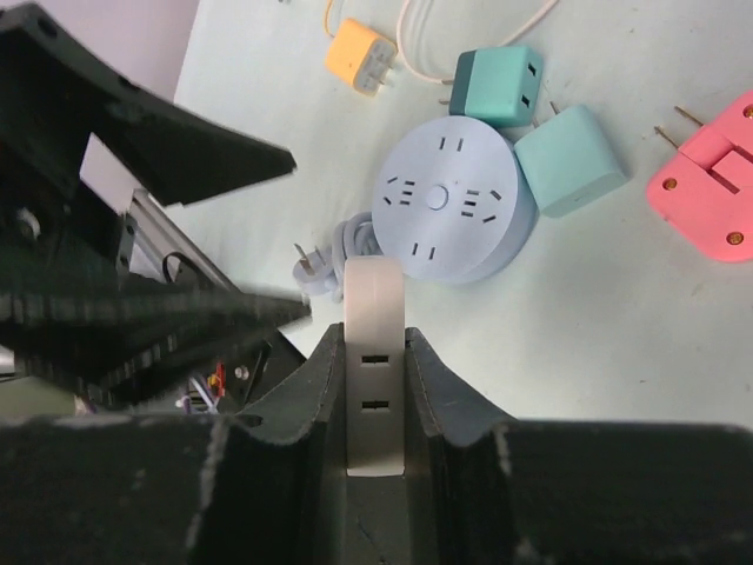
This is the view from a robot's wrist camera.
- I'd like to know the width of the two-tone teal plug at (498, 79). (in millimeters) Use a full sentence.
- The width of the two-tone teal plug at (498, 79) is 50 millimeters.
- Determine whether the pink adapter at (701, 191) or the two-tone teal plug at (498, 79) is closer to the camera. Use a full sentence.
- Looking at the pink adapter at (701, 191) and the two-tone teal plug at (498, 79), the camera sits closer to the pink adapter.
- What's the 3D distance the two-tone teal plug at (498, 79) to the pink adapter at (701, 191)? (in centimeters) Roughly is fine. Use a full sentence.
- The segment joining the two-tone teal plug at (498, 79) and the pink adapter at (701, 191) has a length of 12 centimeters.
